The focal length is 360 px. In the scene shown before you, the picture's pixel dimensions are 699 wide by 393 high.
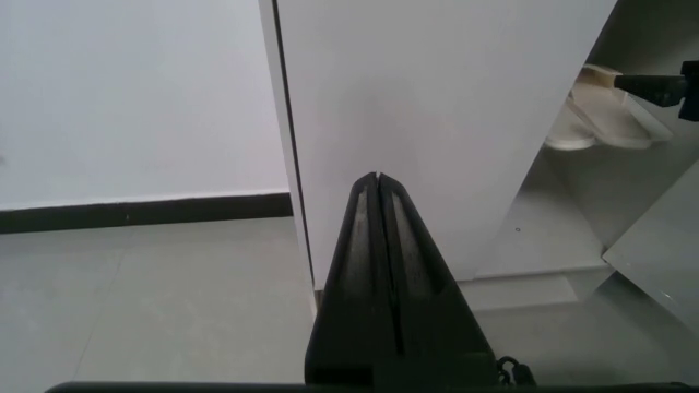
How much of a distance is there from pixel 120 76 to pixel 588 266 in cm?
78.5

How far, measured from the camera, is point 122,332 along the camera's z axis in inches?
24.65

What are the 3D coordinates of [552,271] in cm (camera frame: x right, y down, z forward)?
(32.8, 11.2, 55.9)

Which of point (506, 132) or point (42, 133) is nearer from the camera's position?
point (506, 132)

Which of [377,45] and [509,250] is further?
[509,250]

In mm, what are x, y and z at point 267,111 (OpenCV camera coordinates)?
(-131, -148, 587)

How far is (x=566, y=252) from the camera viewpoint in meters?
0.571

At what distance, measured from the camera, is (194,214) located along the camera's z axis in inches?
28.27

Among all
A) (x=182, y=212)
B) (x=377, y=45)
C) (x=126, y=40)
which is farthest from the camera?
(x=182, y=212)

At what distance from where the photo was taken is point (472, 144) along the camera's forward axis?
33.4cm

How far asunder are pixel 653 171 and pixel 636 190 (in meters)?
0.039

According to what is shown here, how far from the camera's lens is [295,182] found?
34.5 centimetres

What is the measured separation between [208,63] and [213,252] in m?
0.368

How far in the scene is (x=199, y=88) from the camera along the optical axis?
551mm

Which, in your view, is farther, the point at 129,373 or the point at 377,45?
the point at 129,373

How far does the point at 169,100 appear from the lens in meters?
0.562

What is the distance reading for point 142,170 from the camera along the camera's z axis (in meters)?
0.653

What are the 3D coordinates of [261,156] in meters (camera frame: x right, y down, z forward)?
(-0.156, -0.082, 0.653)

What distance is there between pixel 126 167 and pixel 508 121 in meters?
0.639

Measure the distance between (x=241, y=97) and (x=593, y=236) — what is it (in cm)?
62.7

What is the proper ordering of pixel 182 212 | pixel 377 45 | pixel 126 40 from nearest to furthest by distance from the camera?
pixel 377 45 < pixel 126 40 < pixel 182 212

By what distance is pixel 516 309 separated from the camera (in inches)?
26.20

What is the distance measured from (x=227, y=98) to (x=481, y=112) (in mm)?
410
